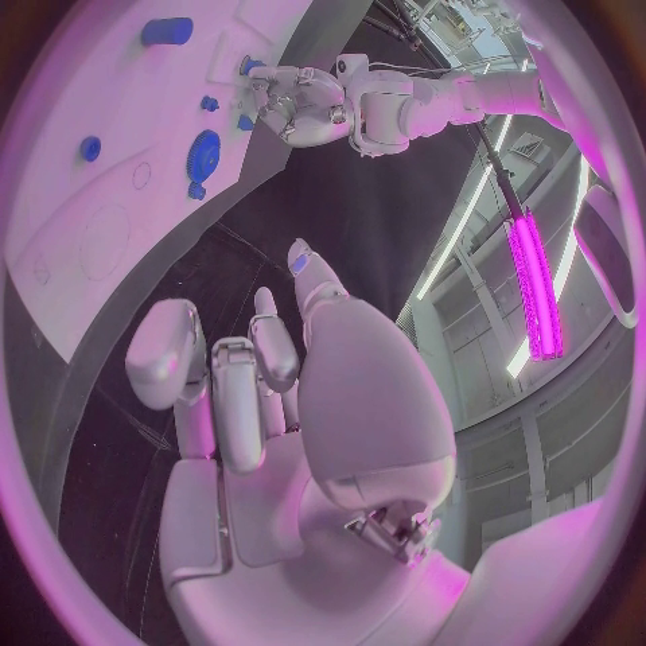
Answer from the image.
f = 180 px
Operator: How far back from the lens is the spot at (299, 225)? I need it in centimetres.
Robot: ~100.9 centimetres
Operator: How far back from the lens is the spot at (438, 193)? I need it in centimetres.
Robot: ~99.0 centimetres
Operator: How far back from the lens is the spot at (288, 211)? I need it in centimetres.
Robot: ~96.8 centimetres
Operator: How far back from the lens is the spot at (390, 307)? I need it in centimetres.
Robot: ~133.1 centimetres
